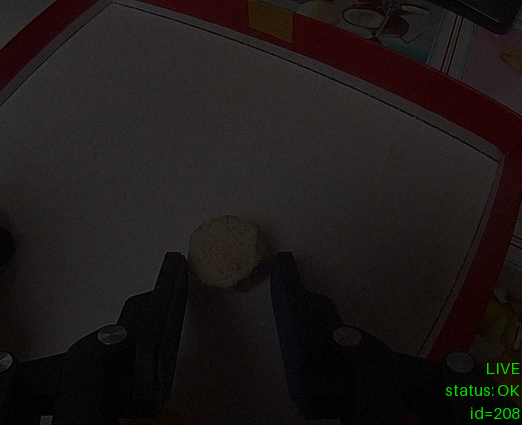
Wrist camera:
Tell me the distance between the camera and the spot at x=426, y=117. I'd estimate 15.0cm.
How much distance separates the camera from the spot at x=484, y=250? Roughly 11.7cm.
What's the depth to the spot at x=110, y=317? The camera is 13.3cm from the spot at x=110, y=317.
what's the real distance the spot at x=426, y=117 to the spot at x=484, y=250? Best guess: 6.4cm.
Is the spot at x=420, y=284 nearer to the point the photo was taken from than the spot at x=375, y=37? yes
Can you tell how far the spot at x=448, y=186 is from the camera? The depth is 14.1cm.
